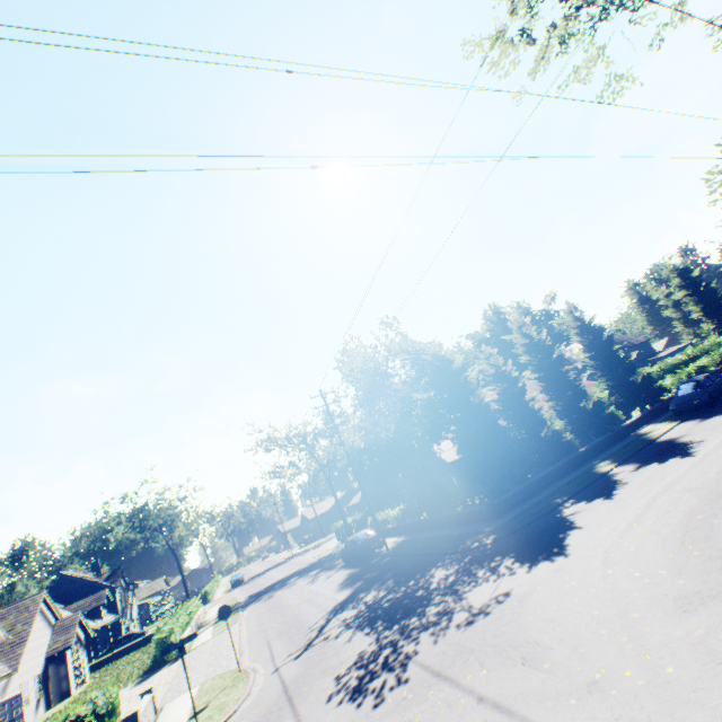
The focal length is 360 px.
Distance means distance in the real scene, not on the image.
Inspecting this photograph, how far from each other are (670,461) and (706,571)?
31.3 ft

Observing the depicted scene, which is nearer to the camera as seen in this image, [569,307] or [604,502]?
[604,502]

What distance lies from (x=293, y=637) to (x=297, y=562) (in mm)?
35414

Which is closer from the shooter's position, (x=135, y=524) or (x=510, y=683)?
(x=510, y=683)

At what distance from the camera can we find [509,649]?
7191 millimetres

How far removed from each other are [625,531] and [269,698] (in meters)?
11.0

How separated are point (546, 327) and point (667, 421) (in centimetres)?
5765

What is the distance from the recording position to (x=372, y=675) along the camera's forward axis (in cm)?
872

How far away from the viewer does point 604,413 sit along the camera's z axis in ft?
81.1

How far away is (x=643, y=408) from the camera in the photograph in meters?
27.7

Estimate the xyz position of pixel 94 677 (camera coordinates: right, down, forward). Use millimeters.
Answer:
(-22287, 26434, 30156)

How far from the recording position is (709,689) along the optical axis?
445cm

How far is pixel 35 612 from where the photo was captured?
88.0 feet

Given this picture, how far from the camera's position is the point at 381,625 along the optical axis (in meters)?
11.6

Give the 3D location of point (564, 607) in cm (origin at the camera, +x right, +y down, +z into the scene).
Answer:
(435, 526, 770)

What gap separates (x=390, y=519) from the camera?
30172 mm

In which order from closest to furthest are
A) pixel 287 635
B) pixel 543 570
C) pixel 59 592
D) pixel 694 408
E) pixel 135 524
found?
pixel 543 570, pixel 287 635, pixel 694 408, pixel 59 592, pixel 135 524

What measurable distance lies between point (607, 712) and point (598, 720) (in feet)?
0.56

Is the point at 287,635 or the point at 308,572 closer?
the point at 287,635

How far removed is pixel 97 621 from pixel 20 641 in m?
18.4

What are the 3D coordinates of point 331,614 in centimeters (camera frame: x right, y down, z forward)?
(-129, 1096, 1562)

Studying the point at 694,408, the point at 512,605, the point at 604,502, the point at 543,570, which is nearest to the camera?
the point at 512,605

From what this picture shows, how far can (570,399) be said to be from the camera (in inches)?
966
